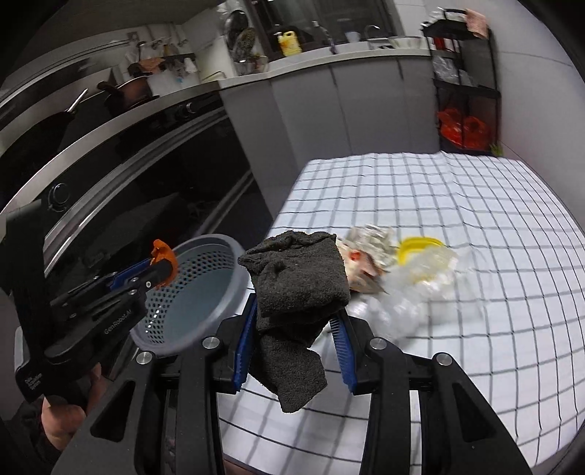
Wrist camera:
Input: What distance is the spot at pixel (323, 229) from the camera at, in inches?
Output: 15.3 in.
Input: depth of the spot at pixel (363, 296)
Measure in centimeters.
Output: Looks like 22.1 cm.
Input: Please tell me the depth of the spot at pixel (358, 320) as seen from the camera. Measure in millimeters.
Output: I'd estimate 94 mm.
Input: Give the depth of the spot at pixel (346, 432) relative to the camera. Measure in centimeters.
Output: It's roughly 15.8 cm from the lens.
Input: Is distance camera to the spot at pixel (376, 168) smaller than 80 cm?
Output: Yes.
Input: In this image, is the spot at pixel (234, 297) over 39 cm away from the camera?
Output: No.
